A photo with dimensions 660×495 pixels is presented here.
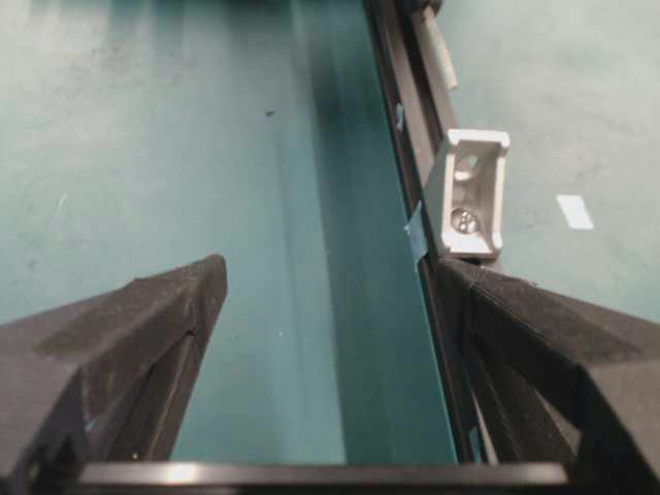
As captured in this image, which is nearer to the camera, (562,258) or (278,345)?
(278,345)

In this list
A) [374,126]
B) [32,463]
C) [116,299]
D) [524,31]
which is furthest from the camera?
[524,31]

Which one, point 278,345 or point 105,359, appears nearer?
point 105,359

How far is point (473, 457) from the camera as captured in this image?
0.168m

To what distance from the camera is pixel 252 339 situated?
21.4 centimetres

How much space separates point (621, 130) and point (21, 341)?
0.291 m

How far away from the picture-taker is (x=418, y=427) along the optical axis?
0.202 m

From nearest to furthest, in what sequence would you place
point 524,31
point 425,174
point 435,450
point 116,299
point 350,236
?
point 116,299
point 435,450
point 425,174
point 350,236
point 524,31

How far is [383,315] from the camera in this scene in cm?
22.6

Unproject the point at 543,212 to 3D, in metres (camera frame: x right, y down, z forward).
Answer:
(0.092, -0.012, 0.268)

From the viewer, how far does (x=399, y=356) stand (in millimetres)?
217

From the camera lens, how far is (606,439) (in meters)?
0.089

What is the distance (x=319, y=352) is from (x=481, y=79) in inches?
6.90

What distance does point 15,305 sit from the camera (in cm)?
21.0

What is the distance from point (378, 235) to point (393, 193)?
2.4 cm

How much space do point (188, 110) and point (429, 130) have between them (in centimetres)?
10.7

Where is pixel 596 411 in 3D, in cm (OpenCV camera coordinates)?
(3.8, 2.3, 9.0)

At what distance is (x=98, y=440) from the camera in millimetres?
89

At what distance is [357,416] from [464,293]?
0.245ft

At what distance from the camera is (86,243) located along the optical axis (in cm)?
22.9

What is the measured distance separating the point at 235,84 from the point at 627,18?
0.782 feet

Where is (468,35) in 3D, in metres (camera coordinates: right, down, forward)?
(0.078, -0.109, 0.343)

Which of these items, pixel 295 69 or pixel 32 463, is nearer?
pixel 32 463
